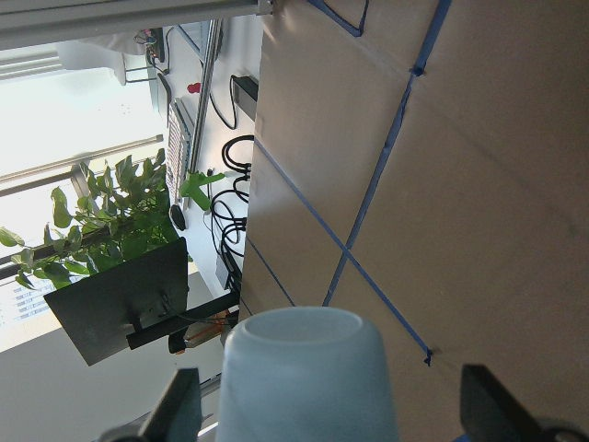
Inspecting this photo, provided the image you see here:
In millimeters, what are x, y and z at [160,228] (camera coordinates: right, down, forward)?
(-939, 54, 2961)

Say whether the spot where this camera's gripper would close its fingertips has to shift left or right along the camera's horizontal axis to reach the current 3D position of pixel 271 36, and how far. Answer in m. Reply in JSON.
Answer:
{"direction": "left", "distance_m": 0.042}

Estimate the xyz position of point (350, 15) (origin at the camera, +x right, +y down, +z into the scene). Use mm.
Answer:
(50, -190, 396)

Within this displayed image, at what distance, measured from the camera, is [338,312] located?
15.8cm

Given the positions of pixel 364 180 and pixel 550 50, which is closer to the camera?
pixel 550 50

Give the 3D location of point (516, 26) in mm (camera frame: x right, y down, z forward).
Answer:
(142, -125, 274)

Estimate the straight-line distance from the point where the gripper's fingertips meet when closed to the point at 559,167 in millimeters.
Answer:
223

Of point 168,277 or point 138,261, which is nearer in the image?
point 138,261

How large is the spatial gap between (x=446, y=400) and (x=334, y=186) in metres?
0.272

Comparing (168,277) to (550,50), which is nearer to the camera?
(550,50)

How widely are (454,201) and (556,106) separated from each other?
0.115 meters

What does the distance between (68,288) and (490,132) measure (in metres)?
0.879

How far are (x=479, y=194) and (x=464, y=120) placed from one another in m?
0.061

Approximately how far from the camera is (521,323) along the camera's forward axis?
351mm

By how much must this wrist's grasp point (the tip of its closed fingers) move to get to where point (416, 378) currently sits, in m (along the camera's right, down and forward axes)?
(0.131, 0.131, 0.350)

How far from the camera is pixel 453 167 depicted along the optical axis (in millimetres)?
356

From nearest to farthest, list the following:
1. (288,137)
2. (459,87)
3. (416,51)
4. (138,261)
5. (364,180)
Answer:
(459,87) → (416,51) → (364,180) → (288,137) → (138,261)

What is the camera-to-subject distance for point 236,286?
1.219 metres

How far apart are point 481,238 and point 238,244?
80.0 cm

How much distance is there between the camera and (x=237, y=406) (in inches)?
5.49

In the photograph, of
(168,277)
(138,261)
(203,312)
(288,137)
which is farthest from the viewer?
(203,312)

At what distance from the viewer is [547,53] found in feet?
0.866

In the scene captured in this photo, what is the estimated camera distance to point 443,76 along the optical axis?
33.4 cm

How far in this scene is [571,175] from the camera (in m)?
0.277

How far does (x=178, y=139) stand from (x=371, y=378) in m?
1.120

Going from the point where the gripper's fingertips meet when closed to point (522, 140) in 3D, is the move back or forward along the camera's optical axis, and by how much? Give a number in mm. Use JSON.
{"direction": "forward", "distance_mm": 137}

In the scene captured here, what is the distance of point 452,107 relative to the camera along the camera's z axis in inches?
13.24
